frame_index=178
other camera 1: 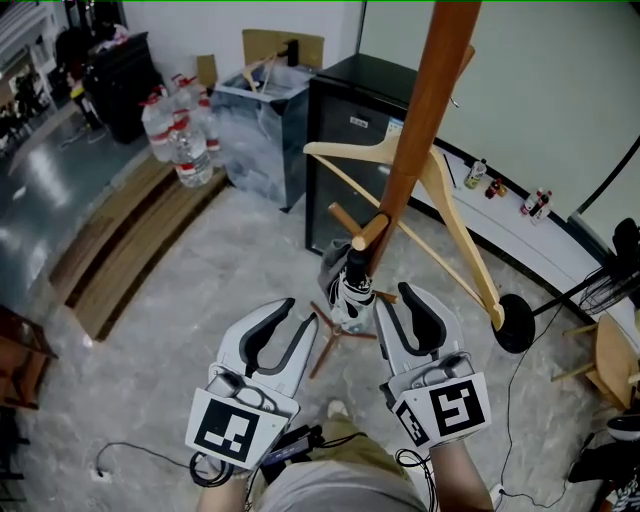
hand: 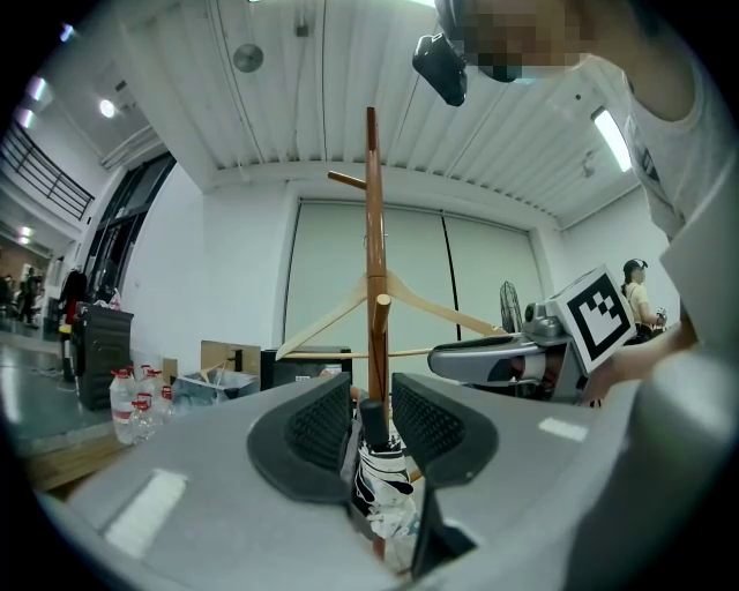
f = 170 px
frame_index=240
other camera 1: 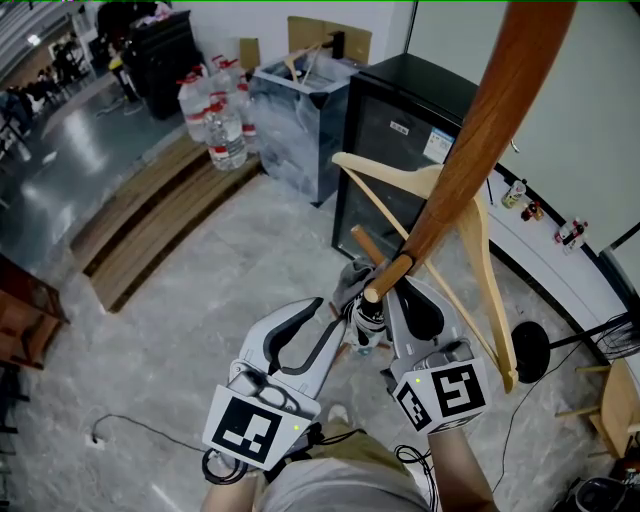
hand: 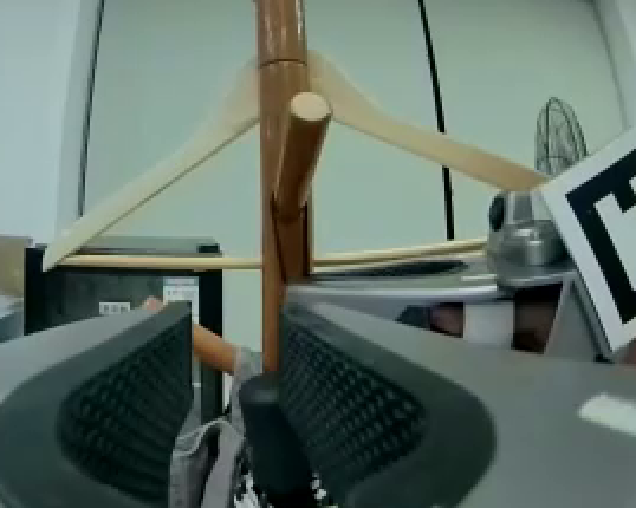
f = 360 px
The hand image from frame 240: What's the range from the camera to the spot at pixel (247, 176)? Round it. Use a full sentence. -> The depth of the spot at pixel (247, 176) is 5 feet.
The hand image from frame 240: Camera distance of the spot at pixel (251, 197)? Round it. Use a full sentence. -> The spot at pixel (251, 197) has a depth from the camera of 5 feet.
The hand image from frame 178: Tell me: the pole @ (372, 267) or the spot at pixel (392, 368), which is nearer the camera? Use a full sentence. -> Of the pole @ (372, 267) and the spot at pixel (392, 368), the one in front from the camera's view is the pole @ (372, 267).
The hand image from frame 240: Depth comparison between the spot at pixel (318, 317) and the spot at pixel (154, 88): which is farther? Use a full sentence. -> Looking at the spot at pixel (318, 317) and the spot at pixel (154, 88), the one further back is the spot at pixel (154, 88).
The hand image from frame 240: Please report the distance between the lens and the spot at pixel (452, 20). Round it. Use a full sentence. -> The spot at pixel (452, 20) is at a depth of 5 feet.
